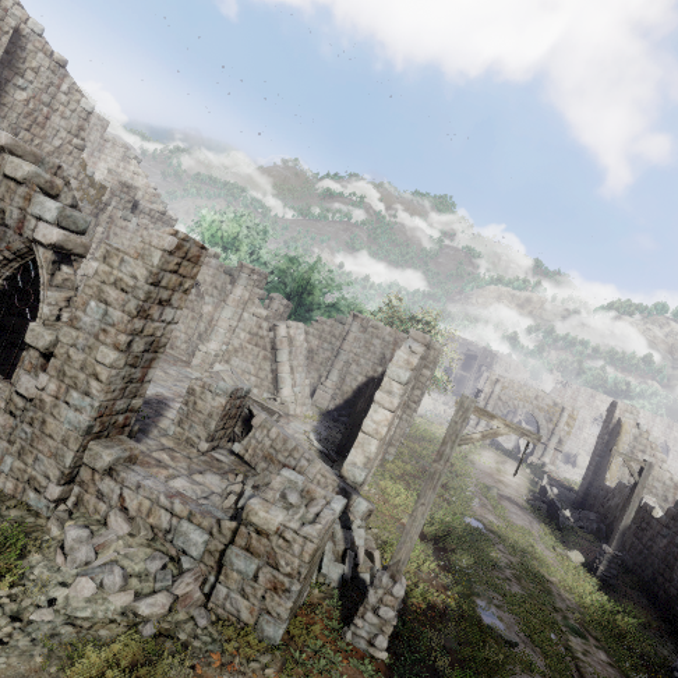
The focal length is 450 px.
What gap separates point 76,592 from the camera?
22.1 ft

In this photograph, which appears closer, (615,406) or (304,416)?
(304,416)

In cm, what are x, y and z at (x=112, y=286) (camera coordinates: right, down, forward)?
(-422, -99, 843)

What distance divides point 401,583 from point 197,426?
7.57 m

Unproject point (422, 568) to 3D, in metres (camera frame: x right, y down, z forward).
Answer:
(2.14, 5.88, 11.63)

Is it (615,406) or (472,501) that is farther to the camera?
(615,406)

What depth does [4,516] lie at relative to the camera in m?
8.02

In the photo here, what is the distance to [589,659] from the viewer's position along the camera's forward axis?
1069 centimetres

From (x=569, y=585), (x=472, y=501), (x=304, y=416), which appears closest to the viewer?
(x=569, y=585)

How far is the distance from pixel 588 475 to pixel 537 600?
1859 cm

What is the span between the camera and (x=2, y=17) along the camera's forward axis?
1724cm

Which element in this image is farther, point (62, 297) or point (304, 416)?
point (304, 416)

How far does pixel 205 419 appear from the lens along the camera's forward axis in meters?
13.3

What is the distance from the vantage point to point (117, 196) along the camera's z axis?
84.3ft

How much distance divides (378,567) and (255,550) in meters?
4.61

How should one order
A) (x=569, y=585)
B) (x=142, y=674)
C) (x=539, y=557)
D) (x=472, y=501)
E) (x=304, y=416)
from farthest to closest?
(x=304, y=416)
(x=472, y=501)
(x=539, y=557)
(x=569, y=585)
(x=142, y=674)

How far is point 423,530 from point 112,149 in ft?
108

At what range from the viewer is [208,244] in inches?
1401

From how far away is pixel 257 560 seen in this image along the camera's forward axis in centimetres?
743

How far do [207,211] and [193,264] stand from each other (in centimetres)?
3048

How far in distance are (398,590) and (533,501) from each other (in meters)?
18.8

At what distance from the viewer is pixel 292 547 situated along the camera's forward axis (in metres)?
7.30

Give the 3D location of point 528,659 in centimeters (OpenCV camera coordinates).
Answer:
(399, 674, 956)
